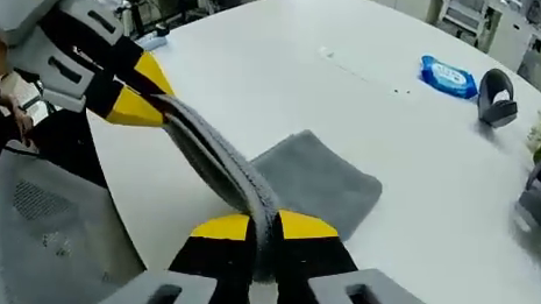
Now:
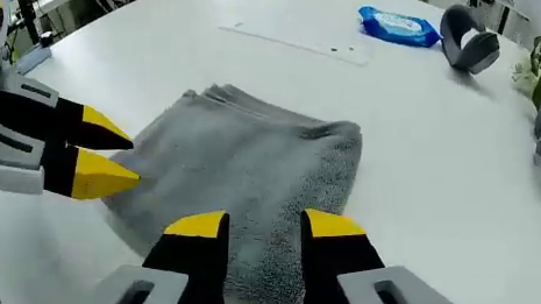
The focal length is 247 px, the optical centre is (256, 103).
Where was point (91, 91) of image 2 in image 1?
[218, 88]
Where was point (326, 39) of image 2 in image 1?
[391, 79]
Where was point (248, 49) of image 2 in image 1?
[337, 79]
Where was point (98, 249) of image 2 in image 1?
hidden
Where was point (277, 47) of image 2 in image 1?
[357, 81]
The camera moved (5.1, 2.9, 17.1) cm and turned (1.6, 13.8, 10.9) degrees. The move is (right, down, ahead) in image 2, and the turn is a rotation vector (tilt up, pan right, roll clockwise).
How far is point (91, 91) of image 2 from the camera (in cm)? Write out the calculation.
Same point in image 1: (218, 88)
Lens distortion: too large to triangulate
Estimated depth ≈ 32.8 cm
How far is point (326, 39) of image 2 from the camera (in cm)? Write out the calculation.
Same point in image 1: (391, 79)
Lens distortion: too large to triangulate
Estimated depth ≈ 42.4 cm
